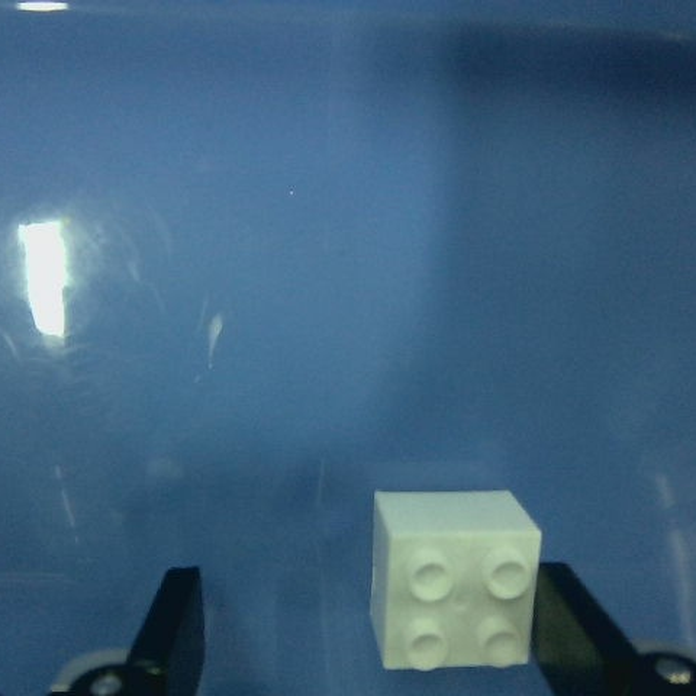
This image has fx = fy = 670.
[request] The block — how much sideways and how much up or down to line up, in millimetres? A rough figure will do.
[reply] 17 mm right; 18 mm up
